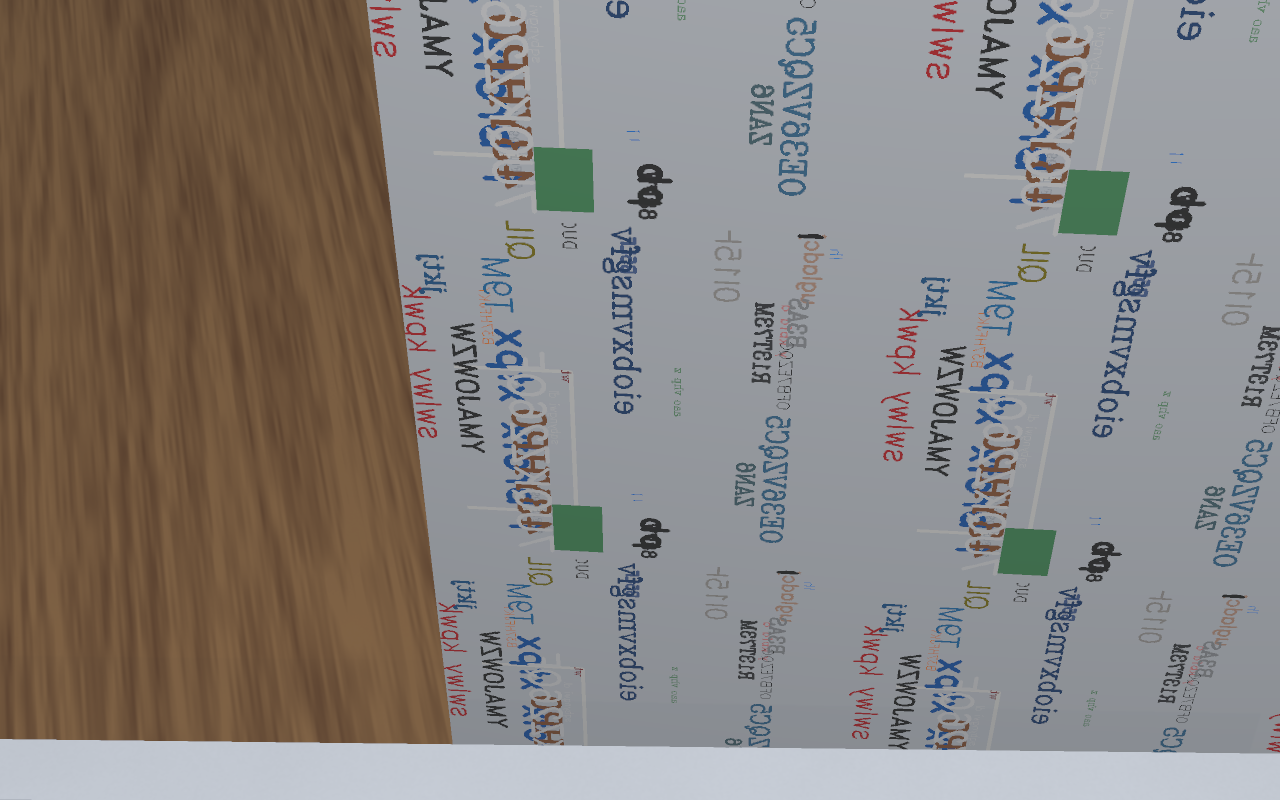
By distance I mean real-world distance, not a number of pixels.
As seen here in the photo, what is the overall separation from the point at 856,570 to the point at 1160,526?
59mm

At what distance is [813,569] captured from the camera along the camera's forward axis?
0.412 m

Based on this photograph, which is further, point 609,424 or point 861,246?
point 609,424

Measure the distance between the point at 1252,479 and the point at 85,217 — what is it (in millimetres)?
460

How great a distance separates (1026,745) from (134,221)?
0.398m

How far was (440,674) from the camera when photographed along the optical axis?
22.83 inches

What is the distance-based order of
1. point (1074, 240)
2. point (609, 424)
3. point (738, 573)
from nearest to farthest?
point (1074, 240) < point (609, 424) < point (738, 573)

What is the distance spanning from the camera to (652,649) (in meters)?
0.434

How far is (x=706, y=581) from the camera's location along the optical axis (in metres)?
0.417

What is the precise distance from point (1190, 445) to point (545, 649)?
0.140 m

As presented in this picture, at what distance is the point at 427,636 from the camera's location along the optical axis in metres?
0.590

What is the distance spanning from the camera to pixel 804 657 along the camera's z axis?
0.432 metres

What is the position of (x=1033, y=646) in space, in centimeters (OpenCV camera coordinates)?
(8.0, 5.0, 42.4)

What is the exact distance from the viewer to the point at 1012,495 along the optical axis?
0.393 metres

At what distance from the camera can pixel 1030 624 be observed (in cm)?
41.9

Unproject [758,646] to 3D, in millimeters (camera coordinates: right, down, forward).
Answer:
(24, 51, 431)

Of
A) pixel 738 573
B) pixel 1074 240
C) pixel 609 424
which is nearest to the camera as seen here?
pixel 1074 240

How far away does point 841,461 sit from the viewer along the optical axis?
1.279ft

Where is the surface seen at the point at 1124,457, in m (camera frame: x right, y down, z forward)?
(0.089, 0.011, 0.383)

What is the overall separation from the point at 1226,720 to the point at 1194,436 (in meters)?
0.087

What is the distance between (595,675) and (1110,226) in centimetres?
15.6

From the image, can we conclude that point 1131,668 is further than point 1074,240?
Yes
